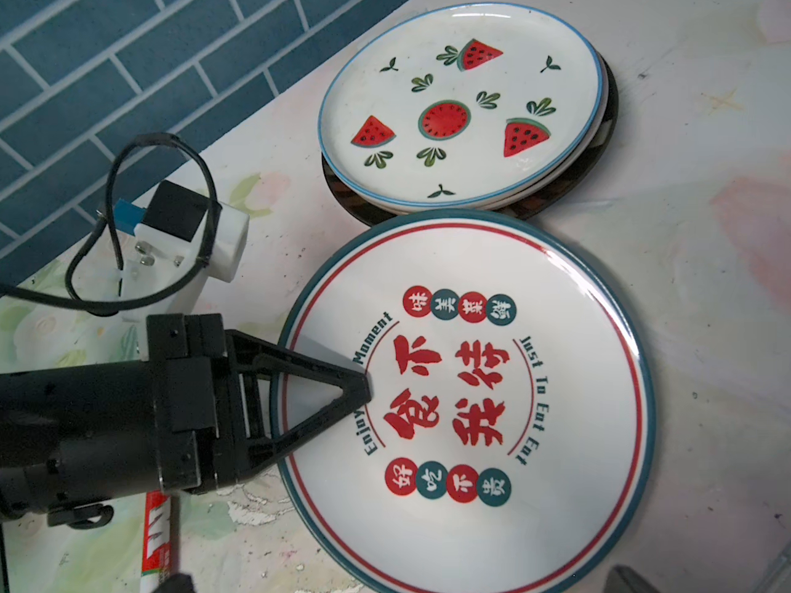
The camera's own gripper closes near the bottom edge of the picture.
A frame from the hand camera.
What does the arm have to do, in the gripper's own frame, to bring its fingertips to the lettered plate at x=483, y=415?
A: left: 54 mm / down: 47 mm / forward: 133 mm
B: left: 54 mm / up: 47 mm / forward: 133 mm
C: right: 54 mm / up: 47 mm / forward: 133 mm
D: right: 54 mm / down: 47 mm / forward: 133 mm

D

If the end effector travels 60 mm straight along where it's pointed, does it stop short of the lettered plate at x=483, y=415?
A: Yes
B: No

A

